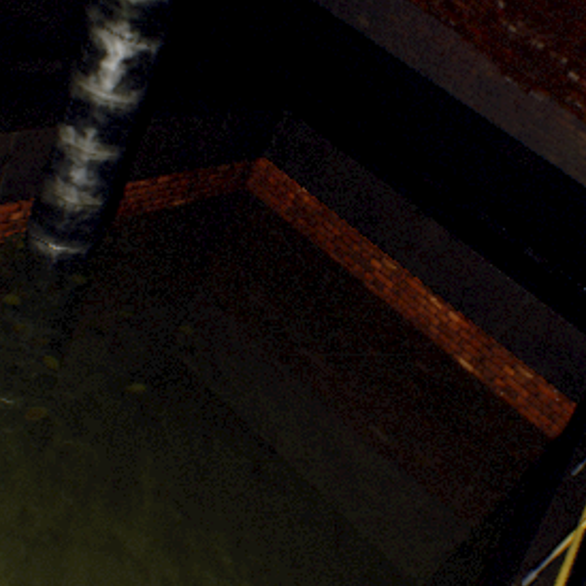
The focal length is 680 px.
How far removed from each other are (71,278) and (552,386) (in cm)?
497

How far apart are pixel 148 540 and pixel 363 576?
279 cm

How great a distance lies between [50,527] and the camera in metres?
8.38

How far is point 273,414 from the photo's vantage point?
31.7 ft

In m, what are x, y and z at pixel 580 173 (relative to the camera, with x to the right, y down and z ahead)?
(3.79, -1.58, 8.48)

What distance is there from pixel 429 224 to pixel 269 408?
3.72 metres

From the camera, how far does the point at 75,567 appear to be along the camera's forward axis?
8.35m

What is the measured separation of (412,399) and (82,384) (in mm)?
4170

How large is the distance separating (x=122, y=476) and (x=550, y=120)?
7228mm

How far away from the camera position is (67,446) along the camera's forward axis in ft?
29.4

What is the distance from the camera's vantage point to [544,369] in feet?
23.4

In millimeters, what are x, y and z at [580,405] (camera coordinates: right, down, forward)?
(2920, 1116, 6692)

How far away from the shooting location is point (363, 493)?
9140 mm

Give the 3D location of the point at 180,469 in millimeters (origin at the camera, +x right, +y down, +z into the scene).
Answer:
(-1459, 2348, 9629)

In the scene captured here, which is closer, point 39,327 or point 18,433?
point 39,327

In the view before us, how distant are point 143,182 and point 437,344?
3.73 m

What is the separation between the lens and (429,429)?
8263 mm

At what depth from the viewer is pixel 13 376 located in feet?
23.2

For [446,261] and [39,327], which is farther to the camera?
[446,261]

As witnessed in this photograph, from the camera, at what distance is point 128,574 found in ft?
28.2
